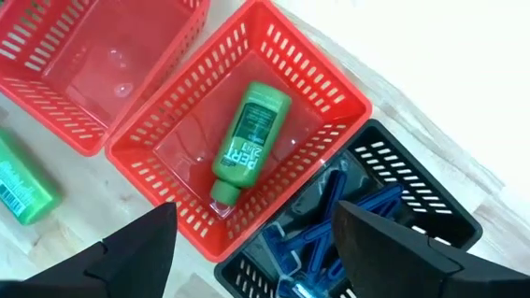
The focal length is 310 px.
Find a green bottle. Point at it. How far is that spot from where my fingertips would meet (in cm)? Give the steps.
Where the fingertips would meet: pixel (261, 219), depth ≈ 10.9 cm
Green bottle: pixel (248, 140), depth ≈ 23.3 cm
Forward = object depth − fingertip depth = 23.3 − 10.9 = 12.4 cm
Right of the fingertips ≈ 0.2 cm
Down from the fingertips ≈ -3.9 cm
Straight-line distance = √(forward² + right² + down²) = √(12.4² + 0.2² + (-3.9)²) = 13.0 cm
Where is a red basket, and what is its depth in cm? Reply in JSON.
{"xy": [336, 89], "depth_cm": 21.3}
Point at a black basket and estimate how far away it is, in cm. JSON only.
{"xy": [421, 219], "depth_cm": 24.5}
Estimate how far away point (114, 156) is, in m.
0.208
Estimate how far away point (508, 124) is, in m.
0.255
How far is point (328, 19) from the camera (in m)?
0.258
